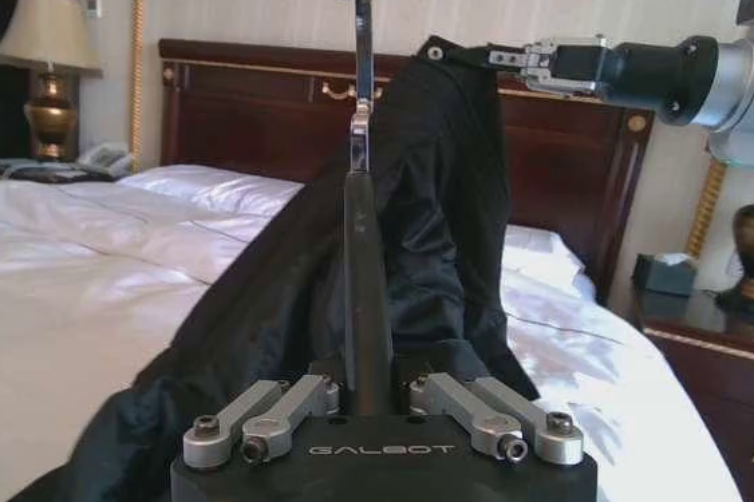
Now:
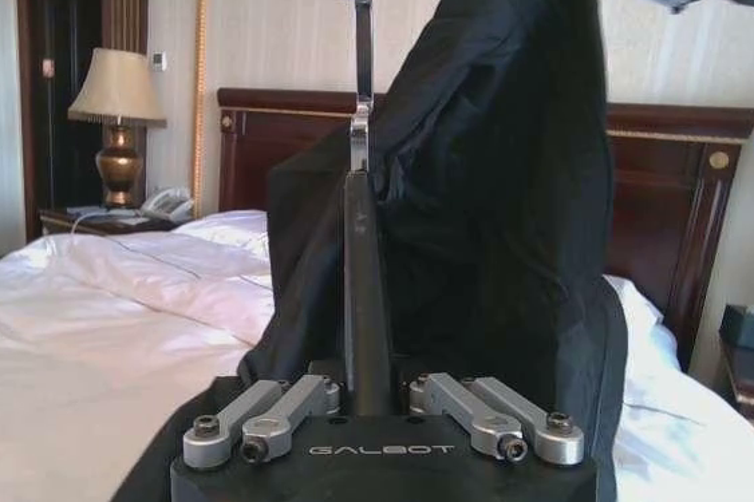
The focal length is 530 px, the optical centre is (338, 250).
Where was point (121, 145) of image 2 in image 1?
[53, 94]
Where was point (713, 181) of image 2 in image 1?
[631, 143]
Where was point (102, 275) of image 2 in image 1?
[45, 220]
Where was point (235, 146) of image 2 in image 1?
[177, 100]
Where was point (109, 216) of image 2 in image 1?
[41, 168]
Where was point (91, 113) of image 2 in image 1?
[19, 57]
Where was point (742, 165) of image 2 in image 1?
[655, 129]
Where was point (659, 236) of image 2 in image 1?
[583, 193]
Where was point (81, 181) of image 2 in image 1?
[5, 133]
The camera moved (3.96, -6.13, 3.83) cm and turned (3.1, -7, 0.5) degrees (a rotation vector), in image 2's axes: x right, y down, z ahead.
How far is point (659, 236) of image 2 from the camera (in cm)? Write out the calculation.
In image 1: (583, 193)
Lens distortion: small
With the camera's turn undone = (583, 193) rotated by (-3.1, 7, -0.5) degrees = (665, 216)
Shift in y = 216 − 236 = -20 px
Pixels from centre = 216 − 250 = -34 px
Depth = (focal length × move down − pixels from centre × move ahead) ÷ shift = (530 × (-6.13) − (-34) × 3.83) ÷ (-20) = (-3248.9 − (-130.22)) ÷ (-20) = -3118.68 ÷ (-20) = 155.9 cm
